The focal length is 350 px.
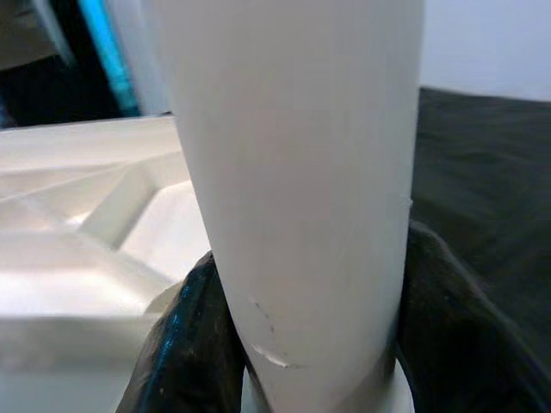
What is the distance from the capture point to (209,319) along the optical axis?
0.199ft

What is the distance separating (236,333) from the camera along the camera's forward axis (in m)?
0.065

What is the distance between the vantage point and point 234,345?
0.065m

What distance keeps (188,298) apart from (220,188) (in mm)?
25

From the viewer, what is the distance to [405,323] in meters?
0.065

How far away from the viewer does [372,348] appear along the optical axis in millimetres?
63

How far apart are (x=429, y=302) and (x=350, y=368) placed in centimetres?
1.8

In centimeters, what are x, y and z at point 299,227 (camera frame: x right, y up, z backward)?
(0.3, -0.4, -5.2)

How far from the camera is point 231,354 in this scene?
0.206 ft

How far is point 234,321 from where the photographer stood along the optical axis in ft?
0.209

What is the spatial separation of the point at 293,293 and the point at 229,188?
19 millimetres

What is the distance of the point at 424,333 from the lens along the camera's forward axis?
0.061 meters

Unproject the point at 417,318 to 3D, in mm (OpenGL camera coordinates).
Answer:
(25, -21, -62)

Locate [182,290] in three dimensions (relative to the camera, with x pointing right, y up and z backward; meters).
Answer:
(-0.018, -0.017, -0.068)

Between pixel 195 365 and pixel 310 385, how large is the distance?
22mm

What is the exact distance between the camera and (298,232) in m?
0.052

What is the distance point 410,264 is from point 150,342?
4.9 cm

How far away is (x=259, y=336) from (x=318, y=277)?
0.65 inches
